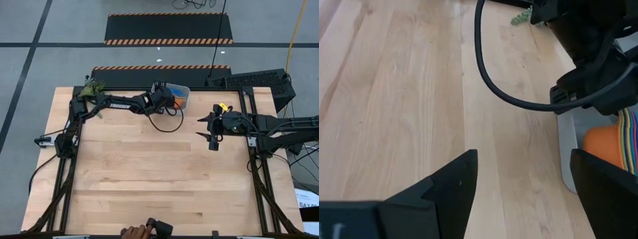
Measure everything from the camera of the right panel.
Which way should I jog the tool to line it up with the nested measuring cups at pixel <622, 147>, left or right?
Hmm, right.
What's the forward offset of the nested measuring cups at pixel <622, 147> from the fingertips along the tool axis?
17.9cm from the fingertips.
